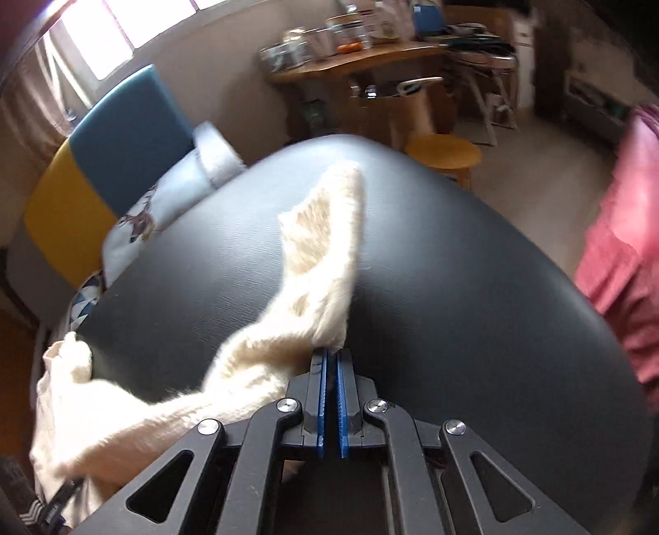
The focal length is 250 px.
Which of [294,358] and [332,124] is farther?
[332,124]

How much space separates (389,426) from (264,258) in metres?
0.16

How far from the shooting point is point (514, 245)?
0.14 metres

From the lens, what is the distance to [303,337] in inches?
4.65

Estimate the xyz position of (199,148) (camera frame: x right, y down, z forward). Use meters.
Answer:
(-0.317, -0.336, 0.483)

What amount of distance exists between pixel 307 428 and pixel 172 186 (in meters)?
0.69

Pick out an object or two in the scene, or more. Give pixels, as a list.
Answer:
- ribbed cuff (325, 222)

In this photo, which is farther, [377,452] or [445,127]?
[445,127]

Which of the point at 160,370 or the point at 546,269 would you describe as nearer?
the point at 546,269

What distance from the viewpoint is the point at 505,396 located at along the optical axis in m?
0.10

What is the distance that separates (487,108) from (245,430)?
1.42m

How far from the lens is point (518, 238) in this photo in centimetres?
14.2

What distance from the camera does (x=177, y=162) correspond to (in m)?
0.63

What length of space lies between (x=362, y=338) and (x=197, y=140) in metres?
0.69

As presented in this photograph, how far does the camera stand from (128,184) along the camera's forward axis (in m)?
0.58

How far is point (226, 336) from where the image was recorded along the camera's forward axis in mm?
172

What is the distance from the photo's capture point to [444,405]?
11.1 cm

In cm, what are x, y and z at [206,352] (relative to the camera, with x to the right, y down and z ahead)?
(-9.3, 4.9, 17.1)
